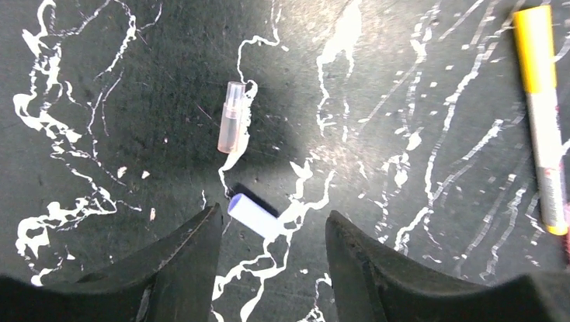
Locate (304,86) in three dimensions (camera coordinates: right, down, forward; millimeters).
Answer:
(9, -36, 163)

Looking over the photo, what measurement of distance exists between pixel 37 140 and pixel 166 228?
7.6 centimetres

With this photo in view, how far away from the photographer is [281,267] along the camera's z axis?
0.674ft

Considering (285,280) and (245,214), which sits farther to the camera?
(285,280)

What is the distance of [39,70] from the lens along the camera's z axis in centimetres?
14.7

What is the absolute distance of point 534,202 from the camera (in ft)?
0.682

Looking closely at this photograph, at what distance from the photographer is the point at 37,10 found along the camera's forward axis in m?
0.138

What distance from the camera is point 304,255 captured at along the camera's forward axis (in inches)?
8.02

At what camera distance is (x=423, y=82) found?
0.556 feet

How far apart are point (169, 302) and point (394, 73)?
141 millimetres

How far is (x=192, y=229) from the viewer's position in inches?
4.55

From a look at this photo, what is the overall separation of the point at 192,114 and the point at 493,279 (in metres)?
0.227

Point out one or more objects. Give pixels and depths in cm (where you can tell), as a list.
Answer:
- clear cap (231, 118)
- loose purple cap (253, 216): 17.8 cm
- yellow cap (533, 46): 16.0 cm

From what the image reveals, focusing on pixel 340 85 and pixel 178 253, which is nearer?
pixel 178 253

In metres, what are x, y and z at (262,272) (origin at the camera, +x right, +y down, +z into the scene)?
(-0.014, 0.069, 0.205)

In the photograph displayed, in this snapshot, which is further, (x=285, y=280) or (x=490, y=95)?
(x=285, y=280)

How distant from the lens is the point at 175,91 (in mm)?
157

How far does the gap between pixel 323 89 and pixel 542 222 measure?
17.1 centimetres
